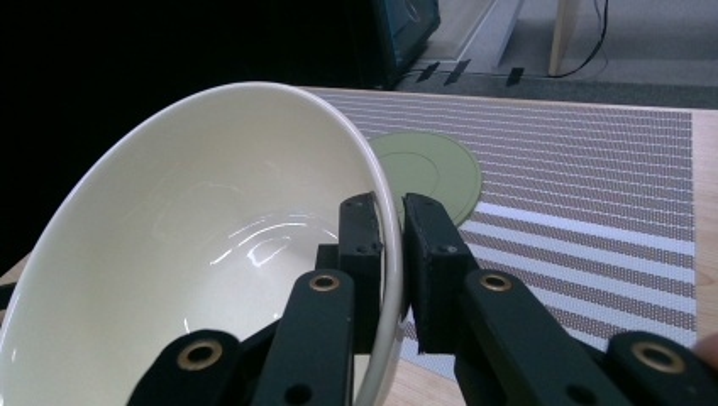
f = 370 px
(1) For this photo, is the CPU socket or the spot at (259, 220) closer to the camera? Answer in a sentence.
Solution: I don't see the CPU socket anywhere in the frame.
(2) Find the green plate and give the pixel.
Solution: (432, 170)
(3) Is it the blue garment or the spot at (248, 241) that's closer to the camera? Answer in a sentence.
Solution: I'd need a view that shows the blue garment, and this one doesn't.
